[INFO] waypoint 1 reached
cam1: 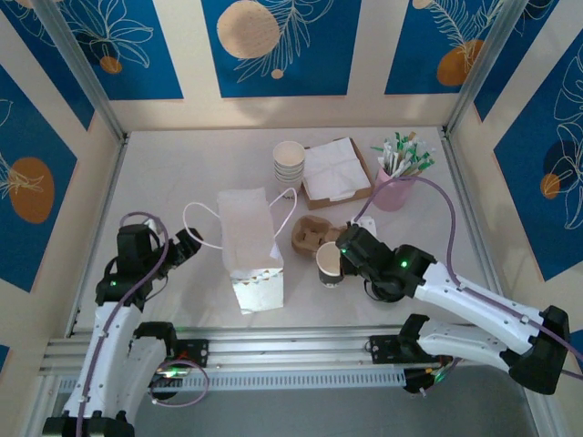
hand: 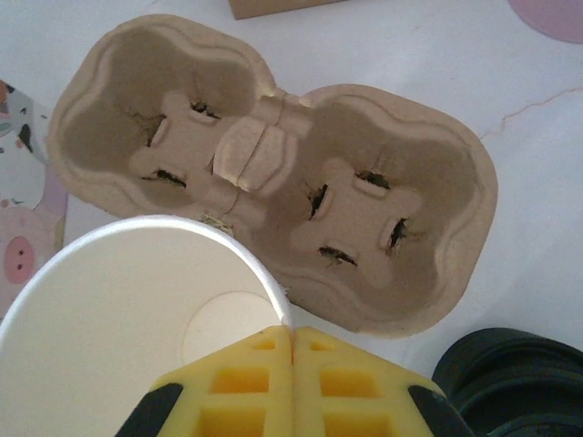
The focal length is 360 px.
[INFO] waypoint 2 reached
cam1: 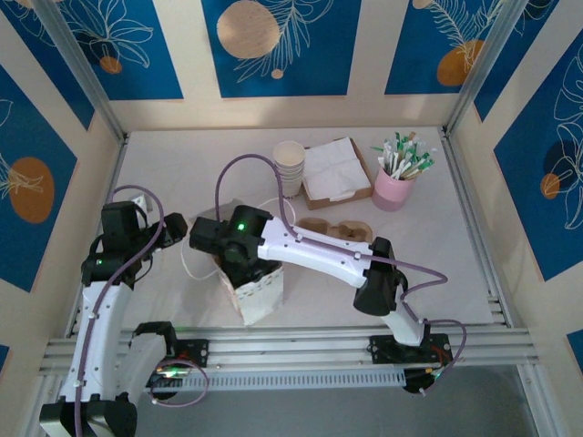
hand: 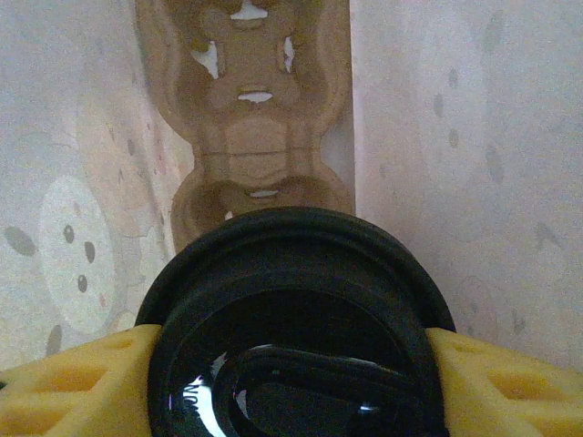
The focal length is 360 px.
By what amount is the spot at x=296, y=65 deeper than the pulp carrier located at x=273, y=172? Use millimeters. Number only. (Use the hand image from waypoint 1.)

98

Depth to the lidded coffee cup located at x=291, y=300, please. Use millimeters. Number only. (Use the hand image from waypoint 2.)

76

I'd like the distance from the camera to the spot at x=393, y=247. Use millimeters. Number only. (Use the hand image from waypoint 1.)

188

